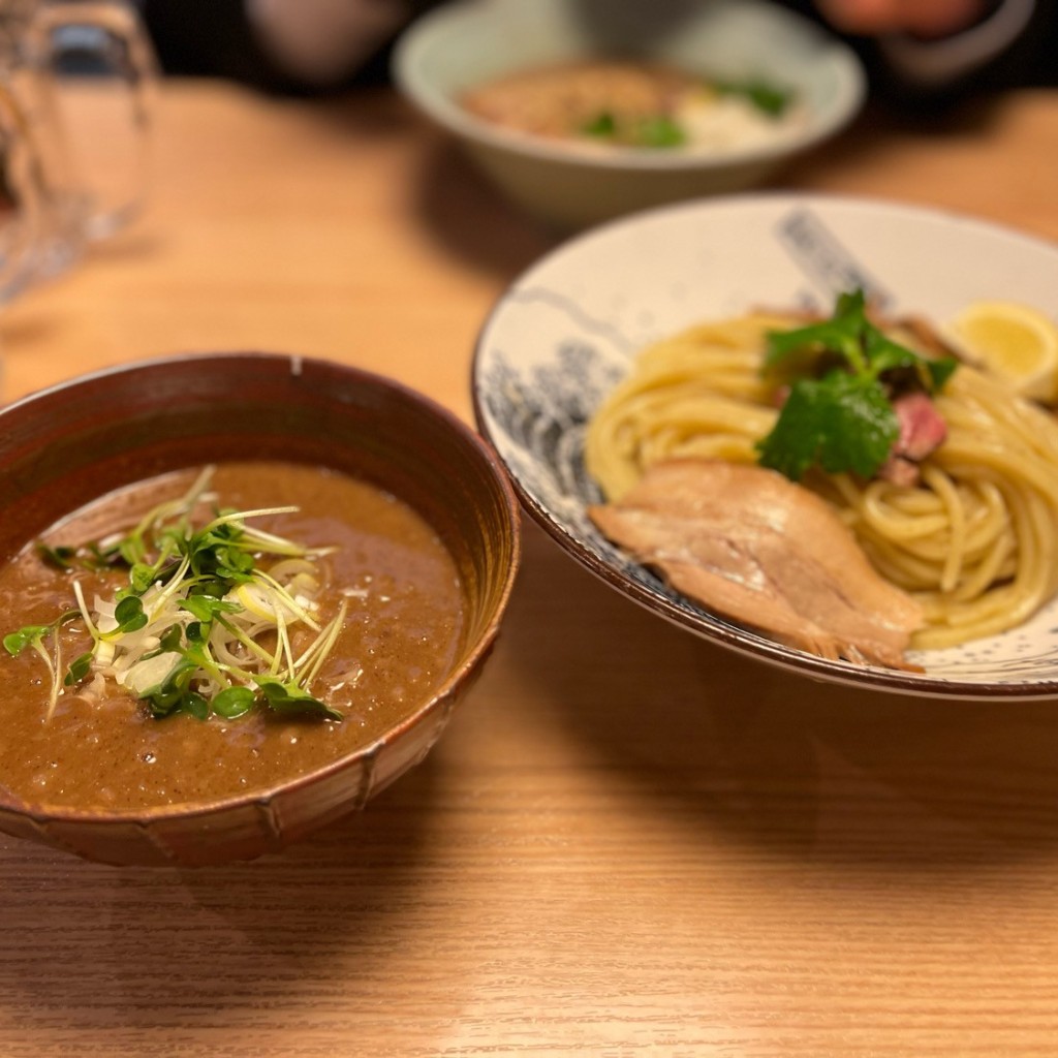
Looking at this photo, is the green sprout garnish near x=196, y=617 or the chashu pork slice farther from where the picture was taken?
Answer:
the chashu pork slice
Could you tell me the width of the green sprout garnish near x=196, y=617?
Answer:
90 mm
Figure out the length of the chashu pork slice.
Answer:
97 mm
